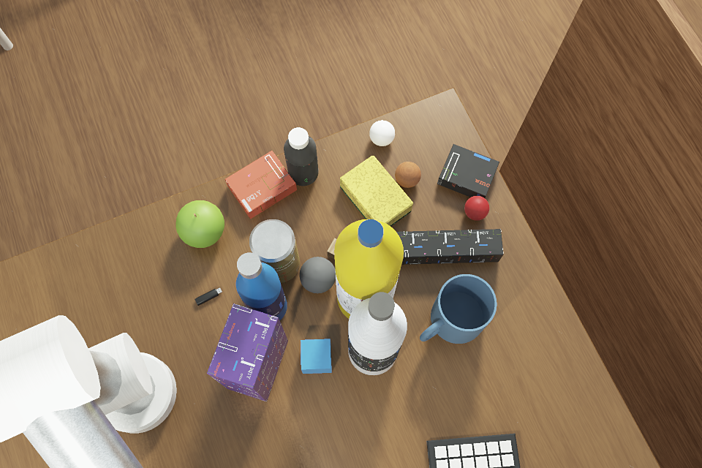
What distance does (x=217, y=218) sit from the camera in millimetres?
1106

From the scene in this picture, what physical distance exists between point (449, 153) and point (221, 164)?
95.5 centimetres

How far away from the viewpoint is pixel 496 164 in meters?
1.170

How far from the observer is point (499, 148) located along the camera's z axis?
1.993 m

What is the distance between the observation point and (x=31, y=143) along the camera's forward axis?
199.2 centimetres

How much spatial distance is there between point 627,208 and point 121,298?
0.893 meters

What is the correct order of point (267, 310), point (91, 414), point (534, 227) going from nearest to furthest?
1. point (91, 414)
2. point (267, 310)
3. point (534, 227)

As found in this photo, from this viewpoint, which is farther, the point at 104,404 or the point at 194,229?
the point at 194,229

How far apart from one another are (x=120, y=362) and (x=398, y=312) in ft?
1.153

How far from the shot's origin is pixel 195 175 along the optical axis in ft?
6.439

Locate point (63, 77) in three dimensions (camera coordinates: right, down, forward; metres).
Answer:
(-0.831, -0.451, 2.061)

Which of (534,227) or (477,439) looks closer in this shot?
(477,439)

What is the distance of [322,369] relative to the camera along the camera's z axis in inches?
41.38

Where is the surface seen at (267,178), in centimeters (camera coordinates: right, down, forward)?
(-13.6, -9.1, 115.7)

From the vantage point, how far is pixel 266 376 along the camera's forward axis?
992 millimetres

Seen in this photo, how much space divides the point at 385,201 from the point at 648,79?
1.455ft

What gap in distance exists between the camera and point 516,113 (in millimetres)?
2029
